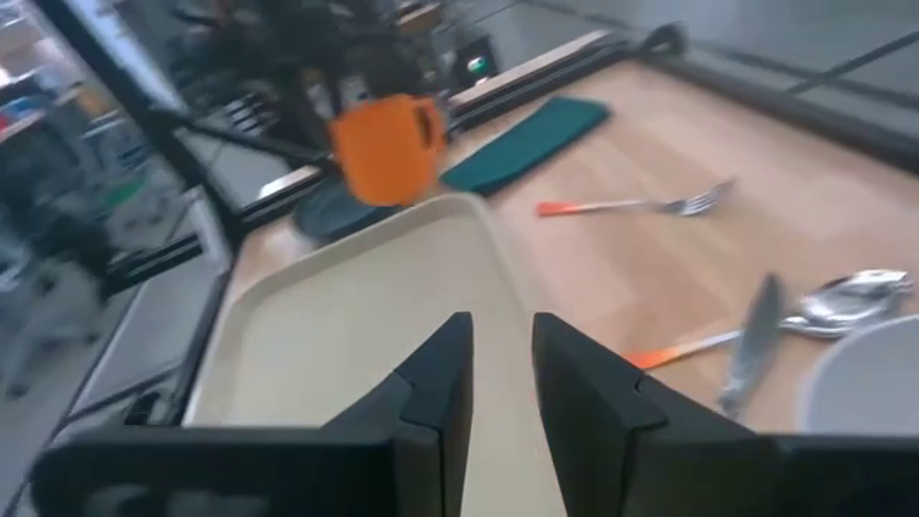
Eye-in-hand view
Which way, rightward or leftward in the camera's view, must the spoon at x=859, y=299 be slid to knock into the fork at x=687, y=207?
leftward
Moving straight from the camera at a steady speed, which of the spoon at x=859, y=299 or the fork at x=687, y=207 would be reached later?
the fork
If the robot clears objects from right to left in the image, which does it pick first, the fork at x=687, y=207 or the spoon at x=859, y=299?
the spoon
